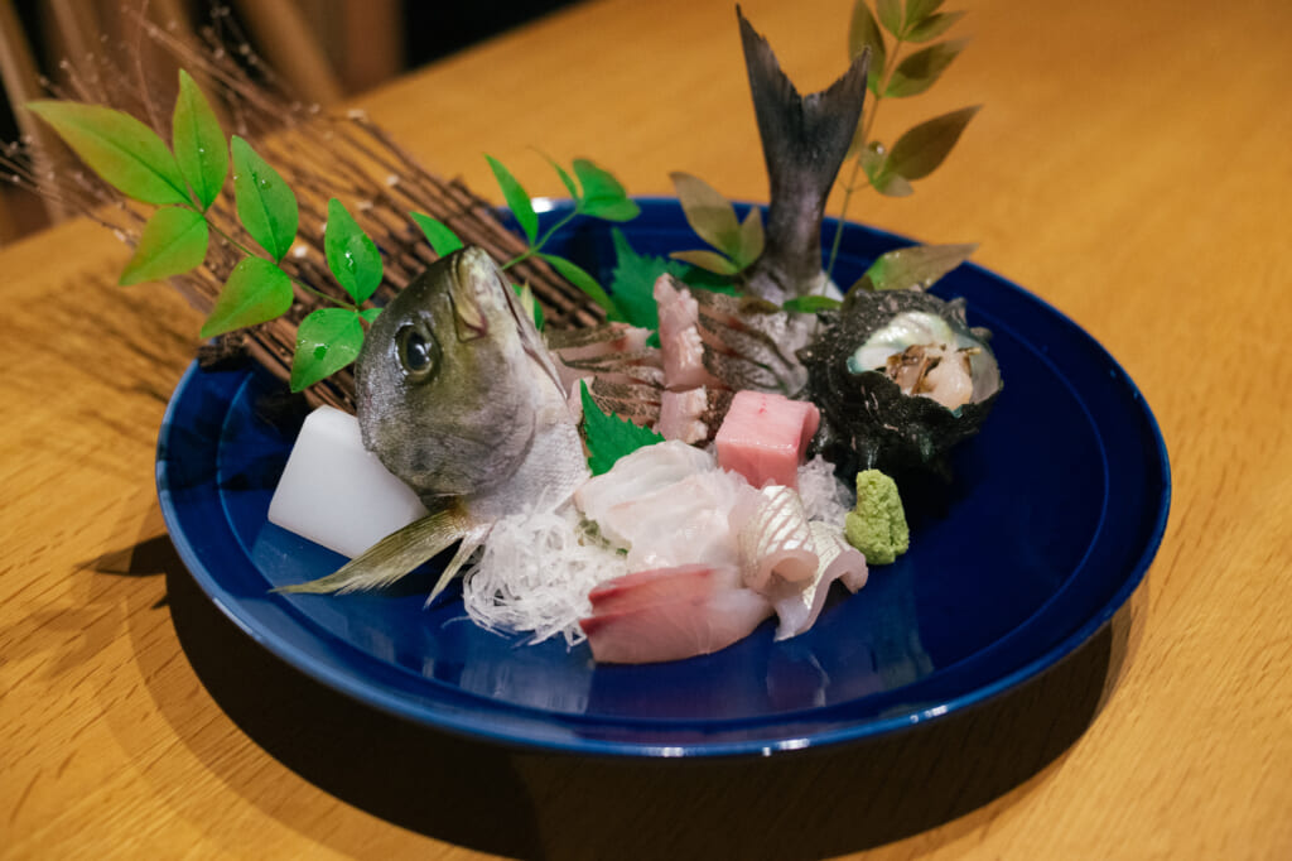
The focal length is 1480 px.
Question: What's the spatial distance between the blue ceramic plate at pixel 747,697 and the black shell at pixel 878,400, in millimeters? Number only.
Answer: 109

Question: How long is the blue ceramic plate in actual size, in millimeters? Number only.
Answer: 268

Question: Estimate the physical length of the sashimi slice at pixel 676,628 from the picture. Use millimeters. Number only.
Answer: 50

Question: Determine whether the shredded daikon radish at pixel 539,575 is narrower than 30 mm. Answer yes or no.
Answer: no

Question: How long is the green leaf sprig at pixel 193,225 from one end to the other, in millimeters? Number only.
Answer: 111

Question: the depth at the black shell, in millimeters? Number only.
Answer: 448

